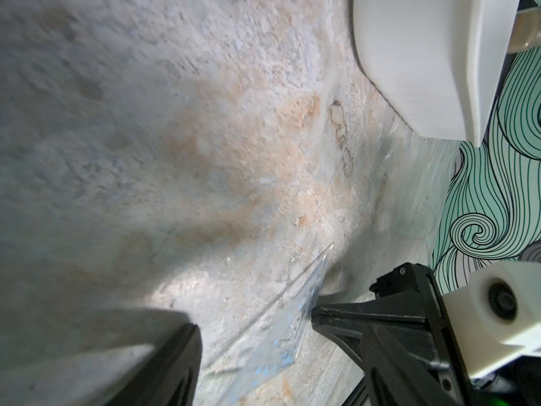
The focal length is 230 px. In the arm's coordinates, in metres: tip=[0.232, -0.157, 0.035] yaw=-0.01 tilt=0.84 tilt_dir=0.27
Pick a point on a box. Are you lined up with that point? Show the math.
Box: pixel (418, 70)
Where the gripper would land, going straight down: (238, 303)
Offset right in the image ≈ 0.101 m
Offset up in the image ≈ 0.110 m
Image right, in the arm's axes = (cos(yaw), sin(yaw)) = (cos(-0.01), sin(-0.01)) = (1.000, -0.010)
Image up, in the arm's axes = (-sin(yaw), cos(yaw)) = (0.010, 1.000)
Move = offset right · image right + offset up · image up = 0.101 · (1.000, -0.010) + 0.110 · (0.010, 1.000) = (0.102, 0.109) m
New position = tip + move = (0.232, -0.157) + (0.102, 0.109) = (0.334, -0.048) m
Distance to move = √(0.102² + 0.109²) = 0.149 m
Lined up (within 0.02 m)? 0.149 ≥ 0.02, so no
